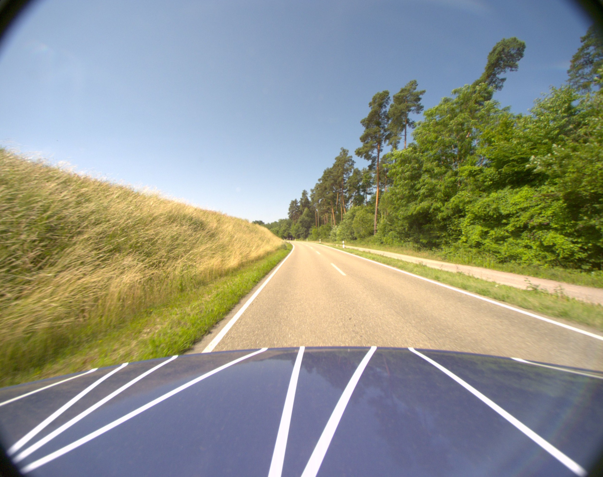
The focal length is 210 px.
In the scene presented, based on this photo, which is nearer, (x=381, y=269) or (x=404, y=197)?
(x=381, y=269)

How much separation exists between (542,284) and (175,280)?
13.6 meters

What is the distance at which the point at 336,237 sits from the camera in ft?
220

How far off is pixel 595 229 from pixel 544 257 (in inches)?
74.8

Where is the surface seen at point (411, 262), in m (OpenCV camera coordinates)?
(8.23, 1.62, 15.96)

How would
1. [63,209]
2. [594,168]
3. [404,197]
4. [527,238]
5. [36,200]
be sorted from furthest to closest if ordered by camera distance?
[404,197], [527,238], [594,168], [63,209], [36,200]

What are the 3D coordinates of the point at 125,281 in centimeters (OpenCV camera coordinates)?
(-437, 100, 521)

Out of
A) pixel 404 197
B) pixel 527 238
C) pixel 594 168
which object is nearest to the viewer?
pixel 594 168

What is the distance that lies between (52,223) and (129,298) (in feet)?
10.8

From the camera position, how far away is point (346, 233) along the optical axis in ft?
184

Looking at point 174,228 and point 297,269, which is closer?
point 174,228

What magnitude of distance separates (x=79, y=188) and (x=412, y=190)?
19.8 meters

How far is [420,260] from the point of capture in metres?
17.6

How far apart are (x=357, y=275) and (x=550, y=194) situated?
34.2ft

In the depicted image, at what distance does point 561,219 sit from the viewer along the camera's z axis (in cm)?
919

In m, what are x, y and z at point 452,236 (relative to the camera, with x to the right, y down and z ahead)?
(11.24, -0.29, 15.87)

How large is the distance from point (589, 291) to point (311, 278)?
992cm

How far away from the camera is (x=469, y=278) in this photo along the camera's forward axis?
32.4ft

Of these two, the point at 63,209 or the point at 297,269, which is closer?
the point at 63,209

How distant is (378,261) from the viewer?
1352 centimetres

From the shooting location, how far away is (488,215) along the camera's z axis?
12.1 meters

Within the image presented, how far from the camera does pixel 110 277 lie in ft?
15.5

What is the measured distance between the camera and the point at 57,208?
6.15 meters
